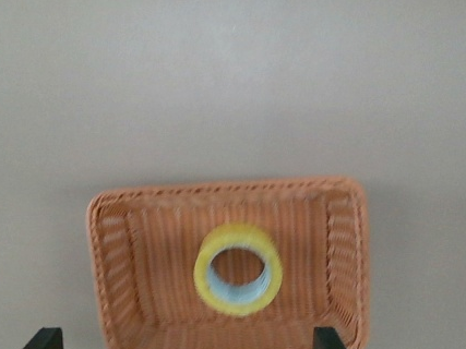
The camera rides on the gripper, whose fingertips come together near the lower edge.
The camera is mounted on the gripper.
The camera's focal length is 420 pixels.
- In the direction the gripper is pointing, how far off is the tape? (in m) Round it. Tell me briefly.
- Around 0.38 metres forward.
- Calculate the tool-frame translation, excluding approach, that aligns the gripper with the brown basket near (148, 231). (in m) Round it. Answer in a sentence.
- Go 0.08 metres to the left and 0.05 metres down.
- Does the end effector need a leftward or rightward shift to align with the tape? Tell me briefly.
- Right, as far as I can tell.
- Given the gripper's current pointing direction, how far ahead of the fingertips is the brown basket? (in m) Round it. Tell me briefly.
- About 0.41 metres, forward only.
